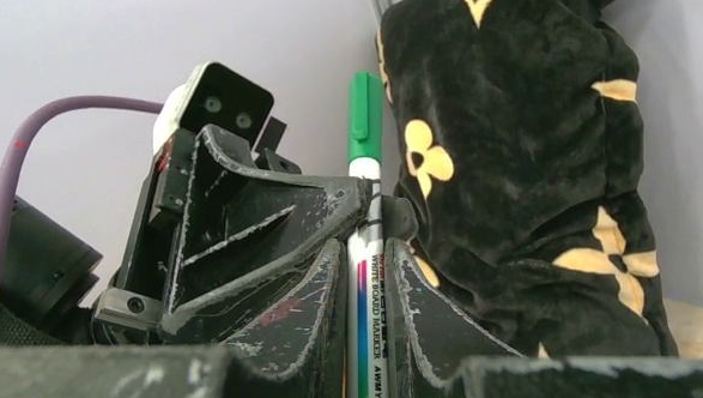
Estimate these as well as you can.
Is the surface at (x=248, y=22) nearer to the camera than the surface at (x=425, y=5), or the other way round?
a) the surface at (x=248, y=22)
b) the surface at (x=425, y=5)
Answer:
b)
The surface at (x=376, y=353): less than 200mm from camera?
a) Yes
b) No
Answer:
a)
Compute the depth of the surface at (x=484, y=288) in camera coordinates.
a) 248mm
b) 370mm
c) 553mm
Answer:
c)
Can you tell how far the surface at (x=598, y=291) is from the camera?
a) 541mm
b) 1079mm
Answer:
a)
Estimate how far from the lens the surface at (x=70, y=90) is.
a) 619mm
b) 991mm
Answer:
a)
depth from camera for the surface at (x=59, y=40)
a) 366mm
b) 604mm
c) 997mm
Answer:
b)
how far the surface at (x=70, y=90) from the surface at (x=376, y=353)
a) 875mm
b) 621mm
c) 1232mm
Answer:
b)
